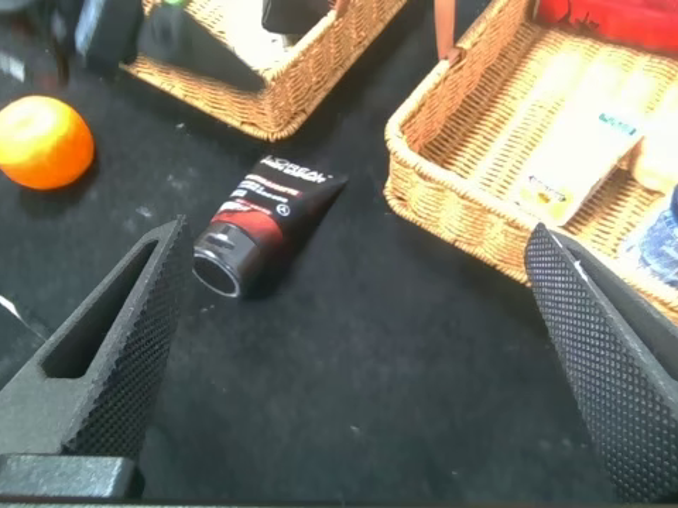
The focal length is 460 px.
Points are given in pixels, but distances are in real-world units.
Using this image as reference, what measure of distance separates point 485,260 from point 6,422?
0.296 metres

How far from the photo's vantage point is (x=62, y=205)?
1.234 ft

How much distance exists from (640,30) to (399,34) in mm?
193

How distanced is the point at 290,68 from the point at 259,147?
0.072 metres

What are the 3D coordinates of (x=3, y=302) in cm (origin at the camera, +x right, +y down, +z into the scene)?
(-25.5, 3.7, 33.7)

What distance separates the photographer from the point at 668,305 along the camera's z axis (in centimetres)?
23.8

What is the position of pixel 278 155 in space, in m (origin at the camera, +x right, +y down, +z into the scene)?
(-0.050, -0.081, 0.381)

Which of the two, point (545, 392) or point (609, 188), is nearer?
point (545, 392)

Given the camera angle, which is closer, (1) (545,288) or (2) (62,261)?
(1) (545,288)

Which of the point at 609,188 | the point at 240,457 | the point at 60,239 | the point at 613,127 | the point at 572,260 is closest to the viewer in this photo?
the point at 572,260

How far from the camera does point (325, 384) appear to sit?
294 millimetres

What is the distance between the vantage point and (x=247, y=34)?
0.413 metres

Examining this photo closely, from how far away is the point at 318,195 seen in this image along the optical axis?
0.347 metres

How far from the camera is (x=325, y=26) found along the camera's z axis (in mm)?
350

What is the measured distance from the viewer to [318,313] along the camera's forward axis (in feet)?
1.038

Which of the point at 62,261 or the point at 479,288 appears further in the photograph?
the point at 62,261

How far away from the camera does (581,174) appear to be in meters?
0.293

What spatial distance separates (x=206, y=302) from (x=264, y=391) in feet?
0.257

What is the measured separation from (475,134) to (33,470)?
14.45 inches

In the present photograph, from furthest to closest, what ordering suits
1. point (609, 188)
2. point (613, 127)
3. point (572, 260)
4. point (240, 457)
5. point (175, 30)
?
point (609, 188) → point (613, 127) → point (240, 457) → point (175, 30) → point (572, 260)

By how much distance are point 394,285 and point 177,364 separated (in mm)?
159

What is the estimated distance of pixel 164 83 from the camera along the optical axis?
419mm

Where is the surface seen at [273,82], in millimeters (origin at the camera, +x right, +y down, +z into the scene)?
(-49, -127, 339)
